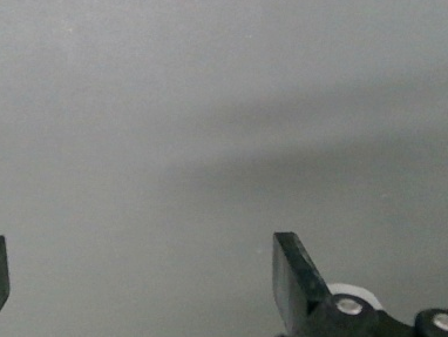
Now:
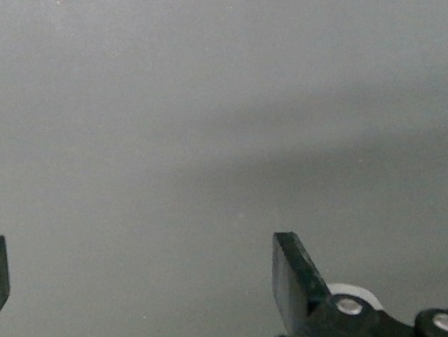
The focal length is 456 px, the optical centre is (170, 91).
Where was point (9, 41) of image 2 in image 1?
[20, 70]
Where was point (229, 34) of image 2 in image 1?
[248, 65]
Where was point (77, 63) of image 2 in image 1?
[90, 94]
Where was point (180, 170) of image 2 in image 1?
[195, 205]
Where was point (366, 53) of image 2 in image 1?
[391, 85]
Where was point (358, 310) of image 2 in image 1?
on the gripper
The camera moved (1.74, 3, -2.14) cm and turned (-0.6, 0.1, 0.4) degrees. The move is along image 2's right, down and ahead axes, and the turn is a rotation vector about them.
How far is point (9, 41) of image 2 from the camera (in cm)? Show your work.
In image 1: (20, 70)
Lens distortion: small
Corrected for the turn = (20, 70) rotated by (0.6, -0.1, -0.4) degrees = (19, 66)
Shift in y = 66 - 41 = 25 px
Pixels from centre = 66 - 91 = -25 px
Depth = (focal length * move down - pixels from centre * move ahead) / shift = (456 * 3 - (-25) * (-2.14)) / 25 = (1368 - 53.5) / 25 = 1314.5 / 25 = 52.6 cm
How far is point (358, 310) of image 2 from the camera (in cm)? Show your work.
In image 1: it moves with the camera, so can't triangulate
Estimated depth ~ 10.2 cm
